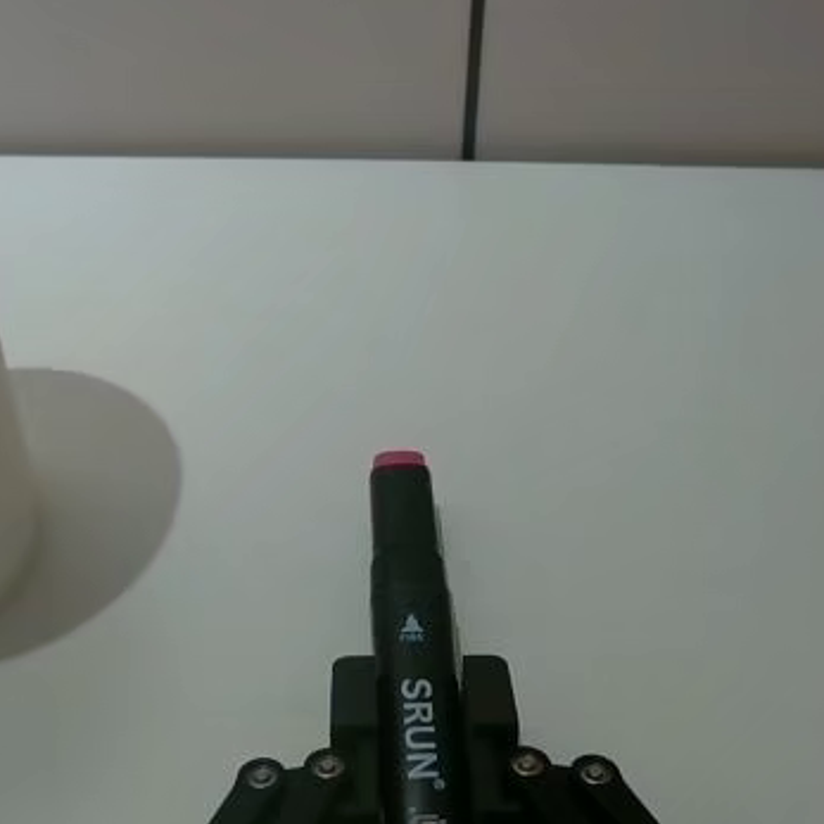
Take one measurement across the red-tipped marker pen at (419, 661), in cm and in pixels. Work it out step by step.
Physical size ≈ 1.4 cm
Edge pixels: (376, 665), (456, 659)
Size in the image = sqrt((456 - 376)^2 + (665 - 659)^2) = 80 px
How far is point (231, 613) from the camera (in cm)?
19.8
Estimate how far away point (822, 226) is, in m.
0.292
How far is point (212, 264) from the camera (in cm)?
28.2
